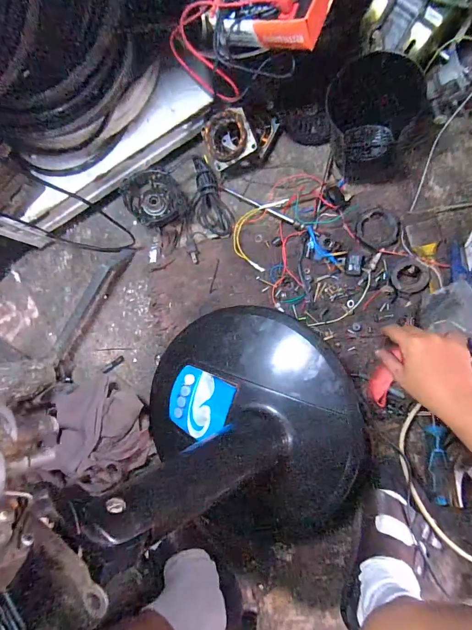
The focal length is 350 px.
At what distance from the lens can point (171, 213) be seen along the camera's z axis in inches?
22.36

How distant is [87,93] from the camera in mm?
434

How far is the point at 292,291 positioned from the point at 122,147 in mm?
350

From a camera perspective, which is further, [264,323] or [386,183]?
[386,183]

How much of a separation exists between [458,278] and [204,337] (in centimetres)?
38.7

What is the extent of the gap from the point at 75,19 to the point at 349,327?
52.3cm

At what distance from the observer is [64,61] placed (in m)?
0.40

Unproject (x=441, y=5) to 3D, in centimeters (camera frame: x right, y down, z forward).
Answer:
(25.9, -39.1, 44.3)

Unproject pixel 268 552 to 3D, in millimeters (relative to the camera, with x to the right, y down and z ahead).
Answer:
(52, 384, 567)

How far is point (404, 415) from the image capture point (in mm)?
533

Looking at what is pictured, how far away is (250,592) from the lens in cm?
55.8

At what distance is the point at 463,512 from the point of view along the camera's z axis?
52.5 centimetres

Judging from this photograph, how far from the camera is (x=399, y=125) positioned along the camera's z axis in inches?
21.19

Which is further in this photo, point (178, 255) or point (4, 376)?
point (178, 255)

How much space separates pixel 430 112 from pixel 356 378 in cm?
41.4

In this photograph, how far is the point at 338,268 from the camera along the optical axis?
0.56m

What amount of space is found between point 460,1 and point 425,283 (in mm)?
355

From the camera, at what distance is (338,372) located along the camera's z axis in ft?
1.55

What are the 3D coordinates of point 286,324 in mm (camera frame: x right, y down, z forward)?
(72, 13, 495)

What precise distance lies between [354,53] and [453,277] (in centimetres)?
36.4
